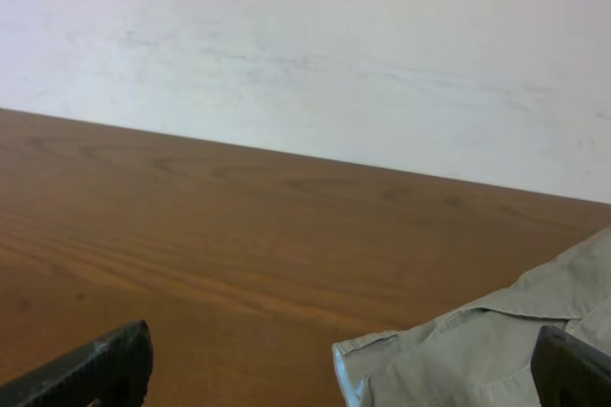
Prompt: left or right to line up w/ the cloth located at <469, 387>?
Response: right

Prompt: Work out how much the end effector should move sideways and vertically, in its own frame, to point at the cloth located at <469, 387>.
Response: 9.3 centimeters to the right; 16.5 centimeters down

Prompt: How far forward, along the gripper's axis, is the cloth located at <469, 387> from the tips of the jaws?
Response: 13.5 centimeters

